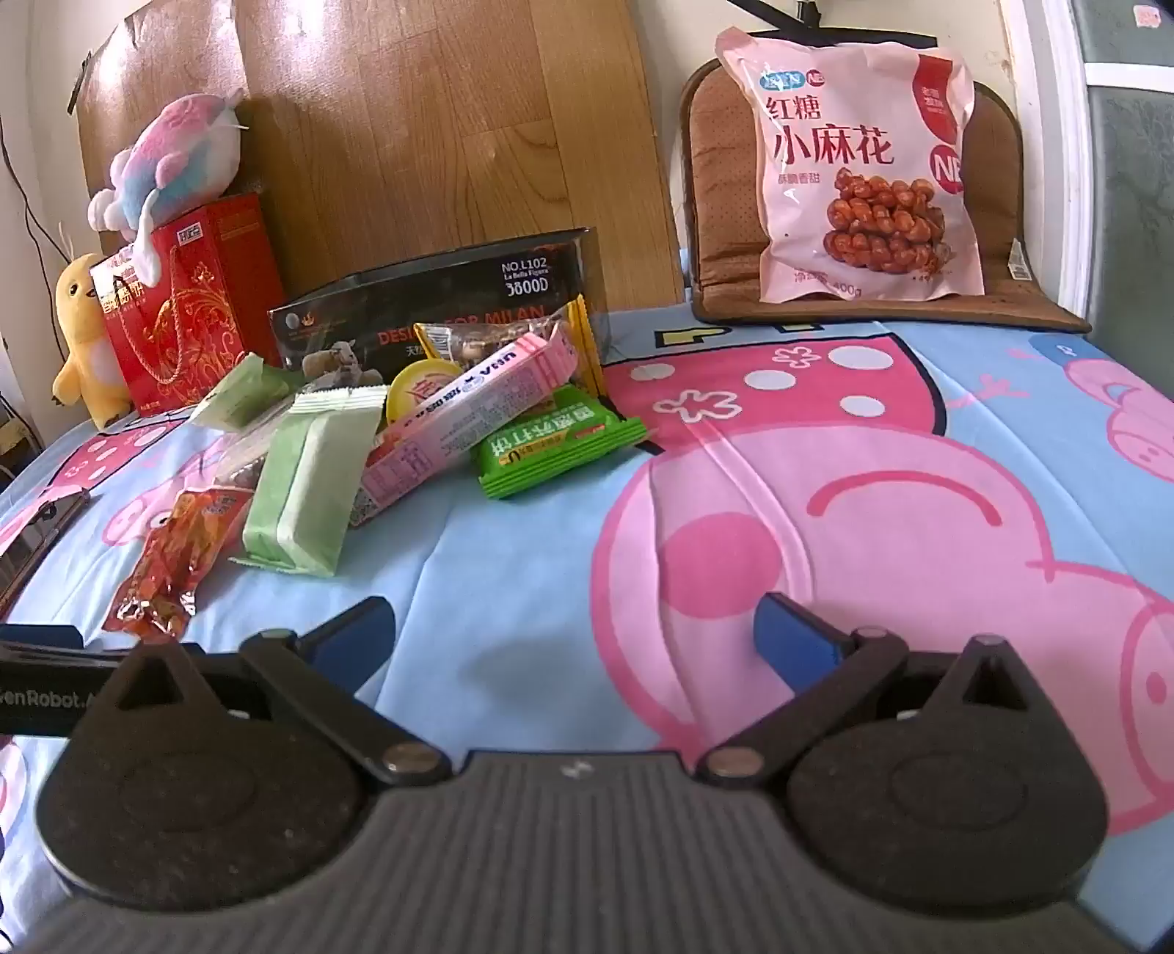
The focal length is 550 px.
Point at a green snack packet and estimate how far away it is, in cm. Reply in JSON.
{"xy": [569, 432], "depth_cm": 22.8}
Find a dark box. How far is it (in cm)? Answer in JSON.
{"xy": [511, 279], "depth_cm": 27.3}
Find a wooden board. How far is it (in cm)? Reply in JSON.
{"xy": [409, 127], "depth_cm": 42.6}
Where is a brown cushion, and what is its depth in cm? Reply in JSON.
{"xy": [727, 240], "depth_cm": 45.6}
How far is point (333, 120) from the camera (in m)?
0.424
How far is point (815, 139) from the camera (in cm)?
32.3
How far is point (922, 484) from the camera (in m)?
0.181
